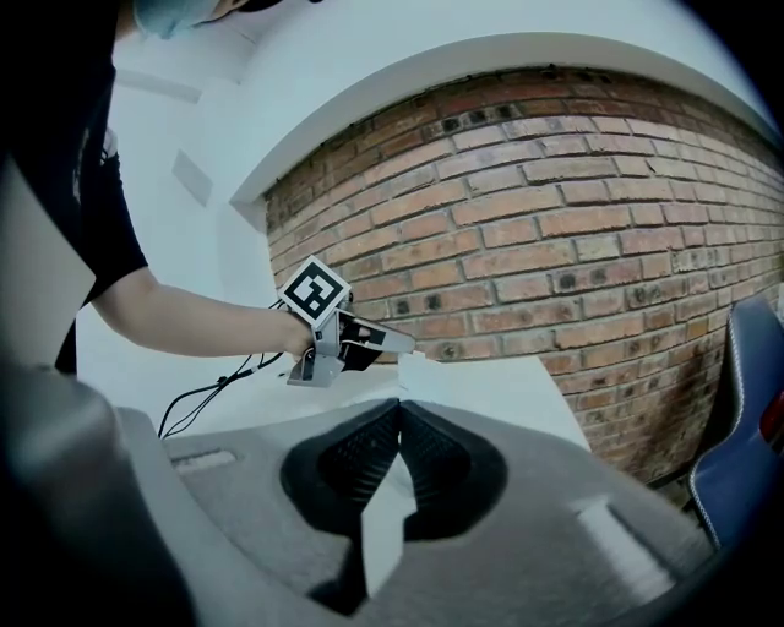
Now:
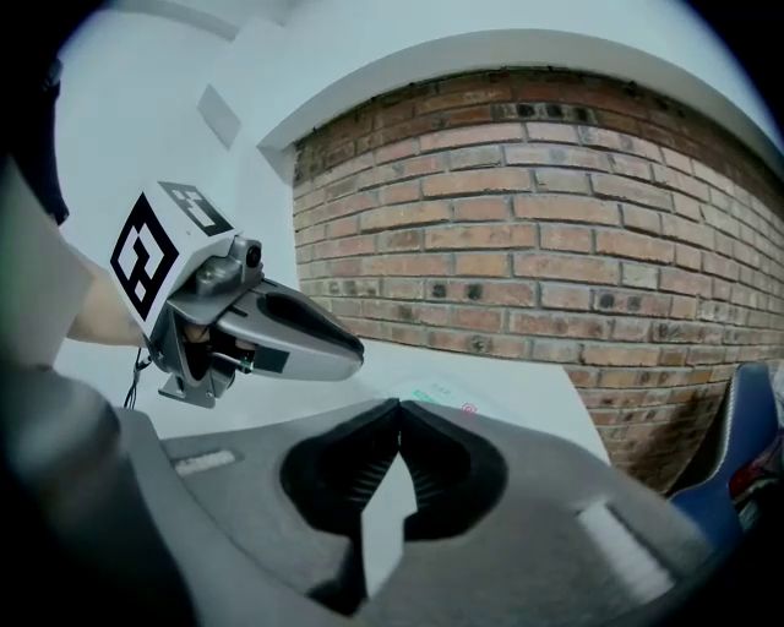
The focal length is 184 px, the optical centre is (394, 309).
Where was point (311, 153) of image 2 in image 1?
[278, 202]
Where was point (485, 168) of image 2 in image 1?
[422, 188]
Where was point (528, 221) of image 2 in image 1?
[469, 226]
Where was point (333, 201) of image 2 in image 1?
[302, 243]
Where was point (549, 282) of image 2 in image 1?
[502, 277]
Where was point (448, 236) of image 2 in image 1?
[401, 257]
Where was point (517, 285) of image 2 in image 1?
[472, 288]
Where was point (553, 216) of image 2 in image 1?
[491, 215]
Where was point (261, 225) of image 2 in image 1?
[241, 275]
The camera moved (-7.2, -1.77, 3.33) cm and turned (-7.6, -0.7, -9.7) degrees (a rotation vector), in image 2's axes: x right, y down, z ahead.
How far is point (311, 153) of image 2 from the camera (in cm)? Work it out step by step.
In image 1: (278, 202)
Lens distortion: too large to triangulate
Depth by eye ≈ 50.0 cm
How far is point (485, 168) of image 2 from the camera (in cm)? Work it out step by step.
In image 1: (422, 188)
Lens distortion: too large to triangulate
Depth by eye ≈ 31.3 cm
